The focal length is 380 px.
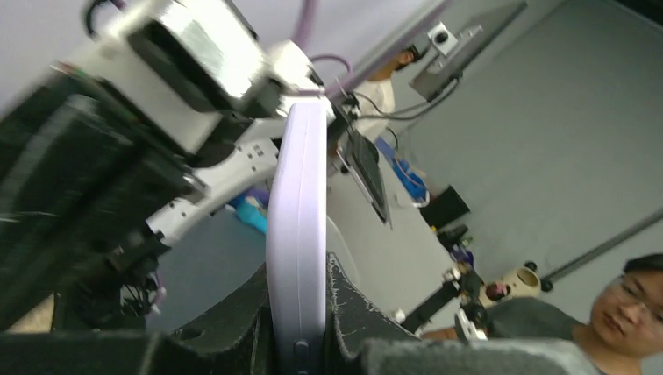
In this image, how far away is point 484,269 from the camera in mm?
2539

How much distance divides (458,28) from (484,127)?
2.23 metres

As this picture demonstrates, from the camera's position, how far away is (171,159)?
0.16 meters

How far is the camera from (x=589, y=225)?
2306 mm

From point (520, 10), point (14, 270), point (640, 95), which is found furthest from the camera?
point (640, 95)

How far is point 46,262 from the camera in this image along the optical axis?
0.15 metres

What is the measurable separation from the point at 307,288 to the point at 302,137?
3.7 cm

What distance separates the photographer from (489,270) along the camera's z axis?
8.267 feet

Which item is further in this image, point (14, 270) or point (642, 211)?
point (642, 211)

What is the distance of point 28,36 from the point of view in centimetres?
55.3

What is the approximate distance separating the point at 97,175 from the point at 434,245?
243.7 centimetres

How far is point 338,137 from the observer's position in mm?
741

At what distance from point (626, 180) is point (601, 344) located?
199.9 centimetres

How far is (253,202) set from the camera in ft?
3.21

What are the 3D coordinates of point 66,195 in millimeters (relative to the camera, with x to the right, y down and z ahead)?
(-104, 3, 144)

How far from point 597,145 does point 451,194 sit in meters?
0.95

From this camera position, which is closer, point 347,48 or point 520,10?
point 520,10

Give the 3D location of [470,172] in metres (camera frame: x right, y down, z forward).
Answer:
(1.034, -0.113, 2.822)

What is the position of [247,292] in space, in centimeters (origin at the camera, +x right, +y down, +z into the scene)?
(-2.2, 2.7, 9.7)

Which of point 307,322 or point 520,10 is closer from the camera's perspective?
point 307,322

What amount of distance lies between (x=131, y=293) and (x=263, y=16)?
1.616ft

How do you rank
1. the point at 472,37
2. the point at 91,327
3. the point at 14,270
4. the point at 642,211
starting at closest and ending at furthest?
1. the point at 14,270
2. the point at 91,327
3. the point at 472,37
4. the point at 642,211

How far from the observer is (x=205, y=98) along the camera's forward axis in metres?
0.15
